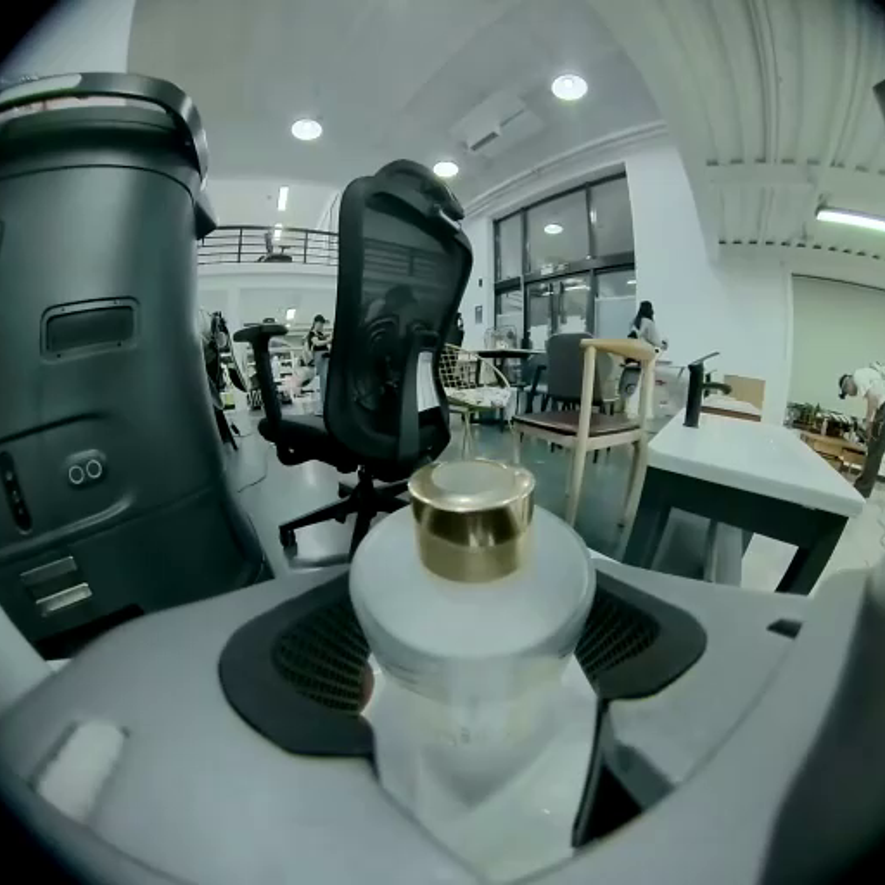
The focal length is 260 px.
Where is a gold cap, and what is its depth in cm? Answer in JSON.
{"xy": [471, 517], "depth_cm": 4.8}
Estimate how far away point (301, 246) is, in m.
3.770
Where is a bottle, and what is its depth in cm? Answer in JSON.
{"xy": [471, 609], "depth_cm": 5.0}
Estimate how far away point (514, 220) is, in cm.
483.7
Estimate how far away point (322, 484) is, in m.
1.326
